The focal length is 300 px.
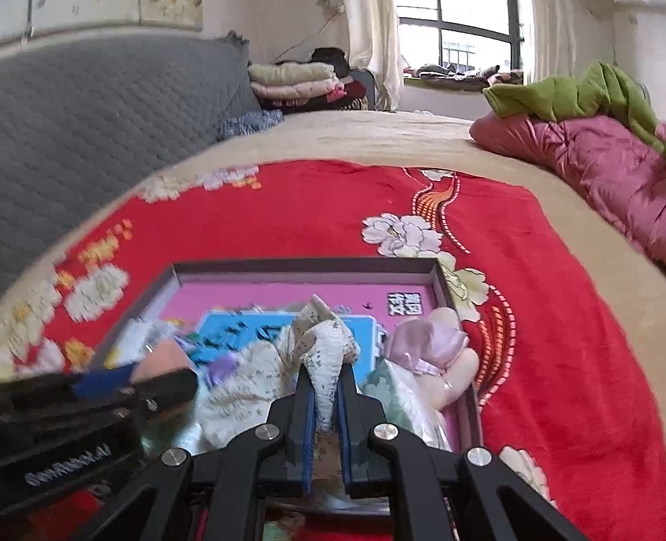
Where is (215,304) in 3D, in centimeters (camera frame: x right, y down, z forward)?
(-12.3, 3.4, 29.7)

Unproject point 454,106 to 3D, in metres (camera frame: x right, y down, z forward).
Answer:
(1.082, -1.488, 2.274)

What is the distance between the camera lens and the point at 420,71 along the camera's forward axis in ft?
7.546

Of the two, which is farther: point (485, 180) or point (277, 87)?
point (277, 87)

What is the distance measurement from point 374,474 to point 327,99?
186.4cm

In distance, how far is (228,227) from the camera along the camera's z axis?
0.423 m

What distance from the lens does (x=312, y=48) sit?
2.094 metres

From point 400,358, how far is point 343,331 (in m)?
0.069

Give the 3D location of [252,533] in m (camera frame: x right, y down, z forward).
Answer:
(-0.016, 0.052, 0.042)

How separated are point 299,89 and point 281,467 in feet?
6.082

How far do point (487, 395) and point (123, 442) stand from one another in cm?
22.1

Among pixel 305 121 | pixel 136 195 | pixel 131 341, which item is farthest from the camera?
pixel 305 121

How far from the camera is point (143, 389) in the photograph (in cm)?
11.2

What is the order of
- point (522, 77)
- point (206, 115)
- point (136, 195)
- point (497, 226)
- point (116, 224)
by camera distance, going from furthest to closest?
point (522, 77) → point (206, 115) → point (136, 195) → point (116, 224) → point (497, 226)

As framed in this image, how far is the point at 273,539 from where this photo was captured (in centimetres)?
9.8

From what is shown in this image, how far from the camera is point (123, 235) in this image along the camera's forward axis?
1.418 feet

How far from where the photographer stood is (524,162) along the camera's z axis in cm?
73.4

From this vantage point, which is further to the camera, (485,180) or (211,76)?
(211,76)

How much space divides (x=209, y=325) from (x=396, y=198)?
1.077 feet

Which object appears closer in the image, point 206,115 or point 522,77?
point 206,115

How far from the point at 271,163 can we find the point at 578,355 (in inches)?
24.23

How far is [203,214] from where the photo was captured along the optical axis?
0.465m

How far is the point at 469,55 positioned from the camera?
248.5cm
